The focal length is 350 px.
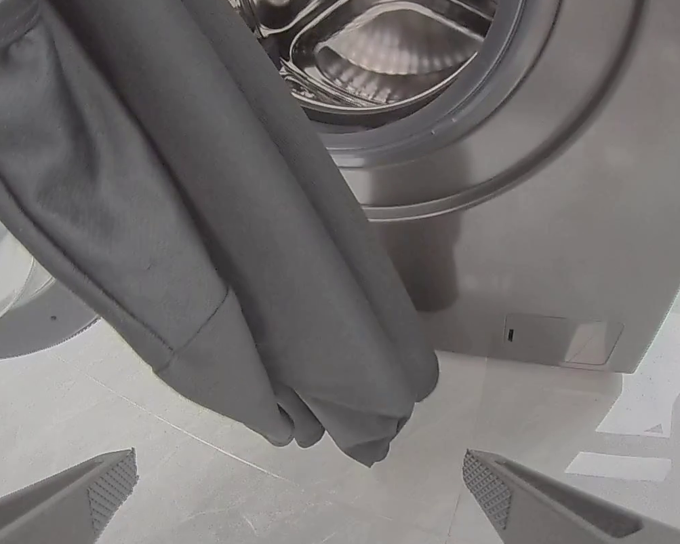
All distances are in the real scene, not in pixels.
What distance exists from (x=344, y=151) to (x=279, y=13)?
15.14 inches

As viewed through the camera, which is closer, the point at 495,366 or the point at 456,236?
the point at 456,236

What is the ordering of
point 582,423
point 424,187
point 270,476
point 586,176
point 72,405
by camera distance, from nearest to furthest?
point 586,176 < point 424,187 < point 582,423 < point 270,476 < point 72,405

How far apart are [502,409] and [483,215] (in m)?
0.26

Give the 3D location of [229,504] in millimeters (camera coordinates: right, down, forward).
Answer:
(-140, 315, 402)

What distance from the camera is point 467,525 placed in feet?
1.06

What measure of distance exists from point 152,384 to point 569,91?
2.395 feet

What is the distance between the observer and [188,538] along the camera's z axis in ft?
1.22

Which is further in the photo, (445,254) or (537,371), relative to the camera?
(537,371)

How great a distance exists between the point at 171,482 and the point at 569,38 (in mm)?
665

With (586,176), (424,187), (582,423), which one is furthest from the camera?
(582,423)

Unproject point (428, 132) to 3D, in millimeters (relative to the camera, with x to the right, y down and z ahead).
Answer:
(72, -110, 269)

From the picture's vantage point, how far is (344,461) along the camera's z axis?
41.6 centimetres

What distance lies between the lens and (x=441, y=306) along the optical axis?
40.9 cm

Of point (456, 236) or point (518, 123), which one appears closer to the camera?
point (518, 123)

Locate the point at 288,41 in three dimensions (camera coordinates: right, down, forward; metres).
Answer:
(-0.078, -0.394, 0.532)

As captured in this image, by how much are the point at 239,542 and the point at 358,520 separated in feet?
0.51

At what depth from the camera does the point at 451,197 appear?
1.005 feet

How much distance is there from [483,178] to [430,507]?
34.7 centimetres

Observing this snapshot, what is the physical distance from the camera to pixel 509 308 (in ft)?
1.21

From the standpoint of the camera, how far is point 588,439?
34.8cm

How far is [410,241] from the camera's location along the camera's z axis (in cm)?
35.6

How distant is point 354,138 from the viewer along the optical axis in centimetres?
30.4
